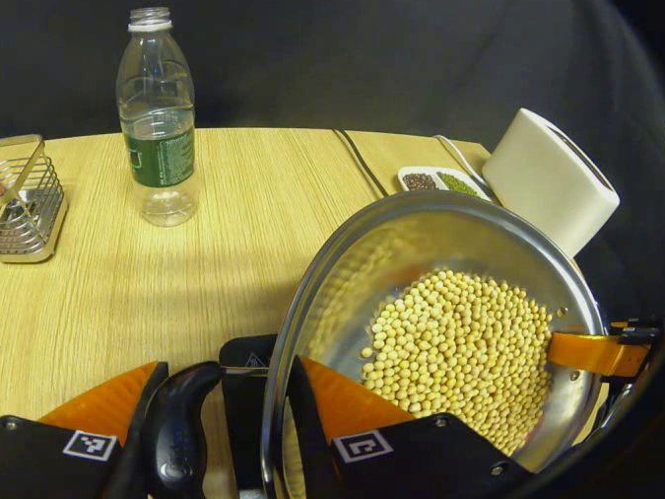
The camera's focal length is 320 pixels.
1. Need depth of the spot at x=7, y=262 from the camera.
185 millimetres
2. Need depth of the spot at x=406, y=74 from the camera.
495 millimetres
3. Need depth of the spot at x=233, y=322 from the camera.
242 millimetres
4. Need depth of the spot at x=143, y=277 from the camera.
238 millimetres
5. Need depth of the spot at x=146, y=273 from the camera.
242 millimetres
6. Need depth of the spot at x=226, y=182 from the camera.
345 millimetres
